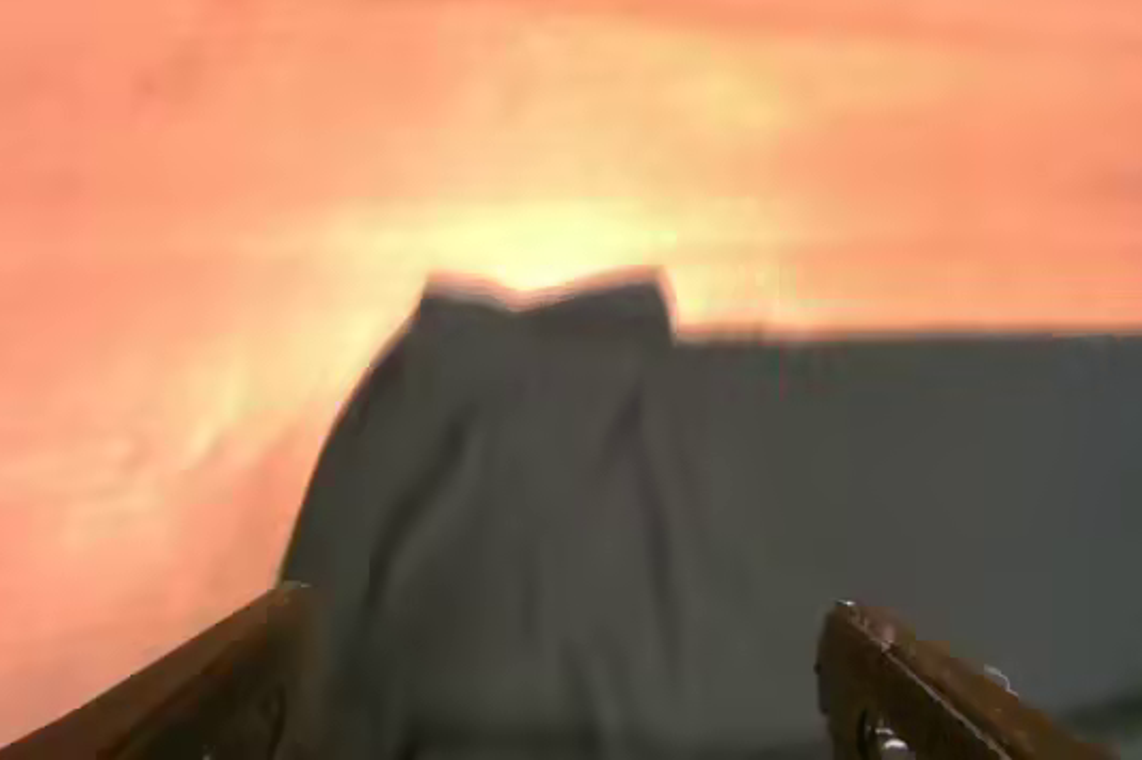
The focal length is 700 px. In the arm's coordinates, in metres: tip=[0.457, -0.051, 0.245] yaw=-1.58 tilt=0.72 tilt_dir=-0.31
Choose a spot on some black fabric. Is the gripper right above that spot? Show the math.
Black fabric: pixel (609, 496)
Where the gripper would land: (442, 560)
Offset right in the picture ≈ 0.085 m
Offset up in the picture ≈ 0.032 m
Picture right, in the arm's axes = (cos(yaw), sin(yaw)) = (cos(-1.58), sin(-1.58)) = (-0.009, -1.000)
Picture up, in the arm's axes = (-sin(yaw), cos(yaw)) = (1.000, -0.009)
Move = offset right · picture right + offset up · picture up = 0.085 · (-0.009, -1.000) + 0.032 · (1.000, -0.009) = (0.031, -0.085) m
Target = tip + move = (0.457, -0.051) + (0.031, -0.085) = (0.488, -0.136) m
Length of the move = √(0.031² + (-0.085)²) = 0.090 m
Lined up (within 0.02 m)? 0.090 ≥ 0.02, so no
